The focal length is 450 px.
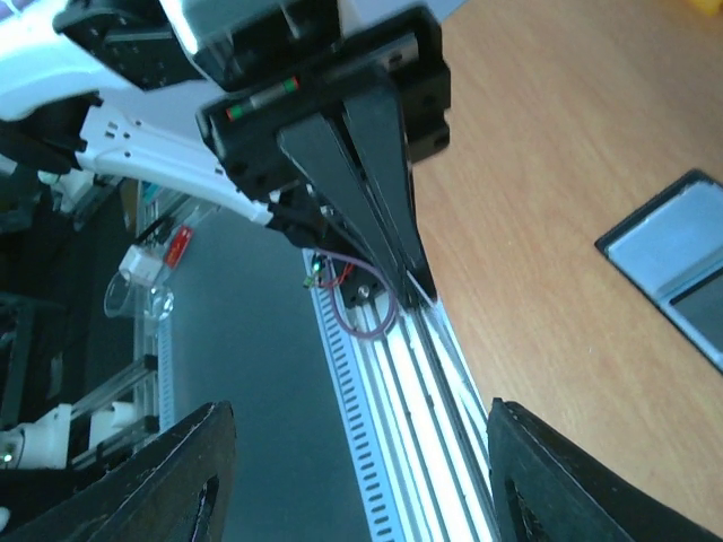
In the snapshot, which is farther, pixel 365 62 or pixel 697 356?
pixel 697 356

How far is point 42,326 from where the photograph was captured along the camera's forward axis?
3.290 metres

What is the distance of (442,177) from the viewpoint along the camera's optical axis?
0.555 m

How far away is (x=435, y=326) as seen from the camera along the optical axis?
1.645 ft

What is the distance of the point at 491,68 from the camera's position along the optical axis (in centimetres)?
55.8

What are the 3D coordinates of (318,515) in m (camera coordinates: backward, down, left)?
(-0.510, 0.286, 0.047)

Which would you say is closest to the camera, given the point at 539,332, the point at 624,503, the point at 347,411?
the point at 624,503

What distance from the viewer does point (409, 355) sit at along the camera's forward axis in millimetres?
507

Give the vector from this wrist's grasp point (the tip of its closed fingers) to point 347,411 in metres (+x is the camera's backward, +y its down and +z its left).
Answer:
(-0.433, 0.137, 0.014)

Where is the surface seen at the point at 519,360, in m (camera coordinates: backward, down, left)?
(-0.431, 0.090, -0.156)

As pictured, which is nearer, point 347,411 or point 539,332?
point 539,332

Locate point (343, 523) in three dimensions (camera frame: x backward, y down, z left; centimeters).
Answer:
(-48.7, 28.2, 1.6)

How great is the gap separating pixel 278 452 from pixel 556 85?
558mm

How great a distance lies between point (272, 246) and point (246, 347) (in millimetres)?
162

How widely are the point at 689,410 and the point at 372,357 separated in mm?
308

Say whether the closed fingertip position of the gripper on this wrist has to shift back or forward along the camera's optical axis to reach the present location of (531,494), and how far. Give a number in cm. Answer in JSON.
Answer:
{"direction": "back", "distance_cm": 1.8}

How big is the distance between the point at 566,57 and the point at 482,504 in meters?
0.484

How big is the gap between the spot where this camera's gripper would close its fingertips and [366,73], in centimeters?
12.3

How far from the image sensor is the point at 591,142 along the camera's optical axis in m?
0.452

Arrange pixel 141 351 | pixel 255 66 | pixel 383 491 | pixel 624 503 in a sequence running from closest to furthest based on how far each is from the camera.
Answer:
1. pixel 624 503
2. pixel 255 66
3. pixel 383 491
4. pixel 141 351

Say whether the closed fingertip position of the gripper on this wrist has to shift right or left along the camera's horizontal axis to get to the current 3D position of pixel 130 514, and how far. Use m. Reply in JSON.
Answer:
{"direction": "left", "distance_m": 0.030}

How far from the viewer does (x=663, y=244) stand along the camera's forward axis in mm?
375

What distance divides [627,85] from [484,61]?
184 mm

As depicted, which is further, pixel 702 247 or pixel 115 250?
pixel 115 250

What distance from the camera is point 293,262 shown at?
2.200 ft

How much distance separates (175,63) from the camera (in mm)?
236

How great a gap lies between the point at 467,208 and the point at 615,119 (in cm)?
17.2
